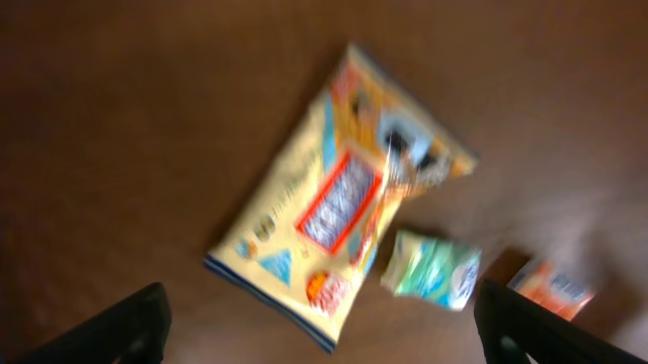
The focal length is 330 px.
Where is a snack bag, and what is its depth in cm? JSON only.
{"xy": [541, 282], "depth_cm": 31.4}
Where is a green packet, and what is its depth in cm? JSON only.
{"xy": [432, 268], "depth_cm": 28.5}
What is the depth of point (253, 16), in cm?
29.1
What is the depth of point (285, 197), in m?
0.288
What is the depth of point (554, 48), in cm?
29.7
